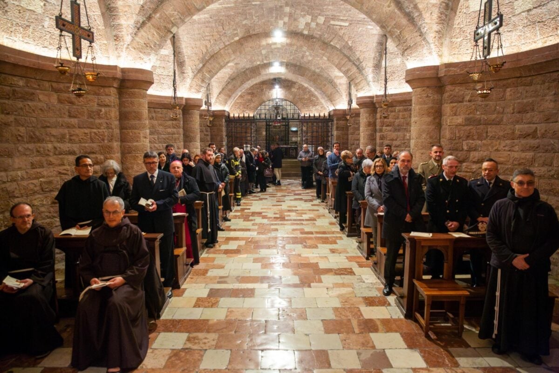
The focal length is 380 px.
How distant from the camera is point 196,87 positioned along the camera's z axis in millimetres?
12719

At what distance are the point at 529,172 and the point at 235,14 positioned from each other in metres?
9.60

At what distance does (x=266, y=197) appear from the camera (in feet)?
44.5

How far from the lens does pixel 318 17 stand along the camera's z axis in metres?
11.0

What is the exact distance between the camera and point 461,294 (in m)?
3.70

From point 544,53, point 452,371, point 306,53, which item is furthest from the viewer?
point 306,53

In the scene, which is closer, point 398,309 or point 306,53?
point 398,309

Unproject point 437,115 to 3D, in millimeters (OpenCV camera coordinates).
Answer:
(3001, -1352, 7230)

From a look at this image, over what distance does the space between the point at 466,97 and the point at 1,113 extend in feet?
24.7

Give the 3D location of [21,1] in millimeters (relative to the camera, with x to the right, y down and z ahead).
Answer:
(-3844, -2754, 5664)

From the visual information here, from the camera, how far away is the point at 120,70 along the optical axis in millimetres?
7117

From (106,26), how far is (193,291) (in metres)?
5.14

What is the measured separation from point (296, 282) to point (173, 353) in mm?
2208

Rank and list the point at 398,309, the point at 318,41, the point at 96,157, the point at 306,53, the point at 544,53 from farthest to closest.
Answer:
the point at 306,53 > the point at 318,41 > the point at 96,157 > the point at 544,53 > the point at 398,309

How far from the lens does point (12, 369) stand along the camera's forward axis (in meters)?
3.35

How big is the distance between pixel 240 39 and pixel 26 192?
913 centimetres

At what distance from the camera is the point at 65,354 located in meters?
3.58

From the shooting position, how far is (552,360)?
134 inches

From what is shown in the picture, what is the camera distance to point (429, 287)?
3.86 m

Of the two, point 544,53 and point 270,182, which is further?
point 270,182

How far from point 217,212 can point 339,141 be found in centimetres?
1173

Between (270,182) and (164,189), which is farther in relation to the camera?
(270,182)

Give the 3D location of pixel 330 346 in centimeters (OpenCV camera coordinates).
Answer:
(50, 155, 369)
